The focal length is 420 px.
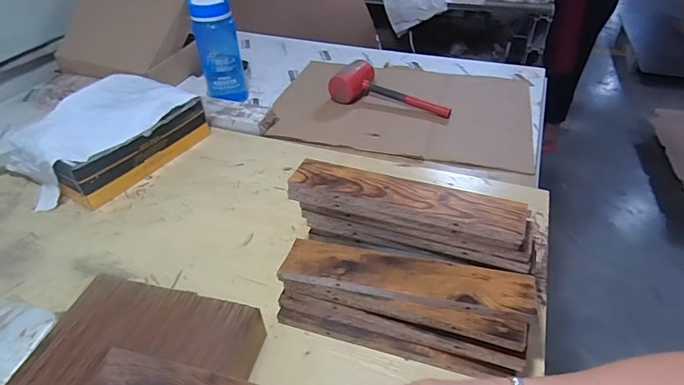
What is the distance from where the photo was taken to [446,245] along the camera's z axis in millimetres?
545

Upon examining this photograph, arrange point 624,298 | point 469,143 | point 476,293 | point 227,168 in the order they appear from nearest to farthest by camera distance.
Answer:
1. point 476,293
2. point 227,168
3. point 469,143
4. point 624,298

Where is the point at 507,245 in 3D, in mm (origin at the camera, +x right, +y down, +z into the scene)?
(200, 64, 508)

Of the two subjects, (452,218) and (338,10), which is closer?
(452,218)

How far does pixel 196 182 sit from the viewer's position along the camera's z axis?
84.2 cm

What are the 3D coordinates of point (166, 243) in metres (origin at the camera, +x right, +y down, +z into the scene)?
(-0.300, 0.088, 0.720)

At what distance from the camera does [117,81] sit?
3.091 ft

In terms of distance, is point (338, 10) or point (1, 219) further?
point (338, 10)

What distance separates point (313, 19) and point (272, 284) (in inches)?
60.71

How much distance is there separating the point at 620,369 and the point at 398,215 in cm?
27.8

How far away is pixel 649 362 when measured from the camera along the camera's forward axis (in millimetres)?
349

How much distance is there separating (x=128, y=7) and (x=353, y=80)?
674 mm

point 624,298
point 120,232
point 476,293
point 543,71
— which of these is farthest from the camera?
point 624,298

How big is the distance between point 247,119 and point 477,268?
2.137 ft

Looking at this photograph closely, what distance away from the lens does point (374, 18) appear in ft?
6.109

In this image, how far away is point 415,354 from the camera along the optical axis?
527 mm

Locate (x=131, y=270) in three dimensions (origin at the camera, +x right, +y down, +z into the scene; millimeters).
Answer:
(-334, 124, 669)

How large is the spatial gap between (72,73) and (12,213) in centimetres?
56.4

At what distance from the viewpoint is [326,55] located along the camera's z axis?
1391mm

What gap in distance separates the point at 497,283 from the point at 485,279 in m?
0.014

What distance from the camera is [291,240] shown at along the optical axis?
705mm

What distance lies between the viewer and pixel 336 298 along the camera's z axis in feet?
1.787

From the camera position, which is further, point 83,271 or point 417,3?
point 417,3
